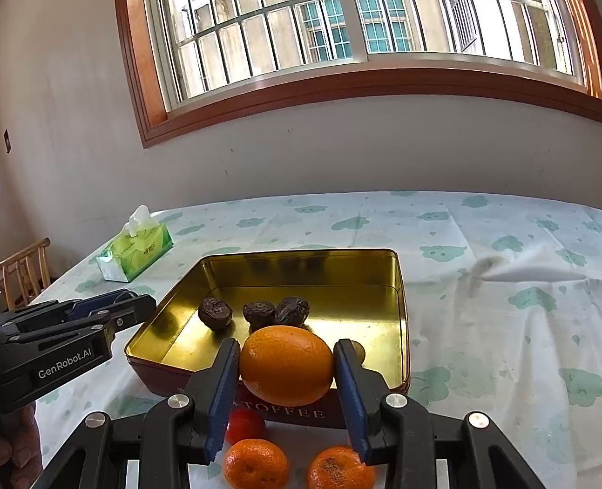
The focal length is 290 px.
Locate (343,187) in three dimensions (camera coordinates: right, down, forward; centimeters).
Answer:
(11.3, -15.3, 74.9)

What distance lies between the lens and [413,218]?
475 mm

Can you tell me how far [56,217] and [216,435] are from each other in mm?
2065

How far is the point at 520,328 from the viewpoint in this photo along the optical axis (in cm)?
21.1

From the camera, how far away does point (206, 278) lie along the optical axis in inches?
13.92

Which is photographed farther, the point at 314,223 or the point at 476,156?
the point at 476,156

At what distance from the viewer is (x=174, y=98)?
3.008ft

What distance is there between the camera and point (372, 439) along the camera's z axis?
6.3 centimetres

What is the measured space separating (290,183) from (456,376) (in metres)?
0.685

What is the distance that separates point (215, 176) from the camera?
2.840 ft

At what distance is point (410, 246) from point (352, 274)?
0.128 meters

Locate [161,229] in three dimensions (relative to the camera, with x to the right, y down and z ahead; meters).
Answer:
(-0.269, -0.033, 0.508)

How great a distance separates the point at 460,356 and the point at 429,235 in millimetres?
240

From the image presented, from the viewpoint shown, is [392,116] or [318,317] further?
[392,116]

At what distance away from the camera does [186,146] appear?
851 millimetres

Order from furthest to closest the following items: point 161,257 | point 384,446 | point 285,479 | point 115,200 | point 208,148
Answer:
point 115,200 > point 208,148 > point 161,257 > point 285,479 > point 384,446

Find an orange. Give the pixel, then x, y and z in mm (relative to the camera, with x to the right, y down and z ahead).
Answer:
(286, 364), at (-5, 45, 102)

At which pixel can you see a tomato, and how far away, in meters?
(245, 425), 0.162 meters

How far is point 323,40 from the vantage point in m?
0.761
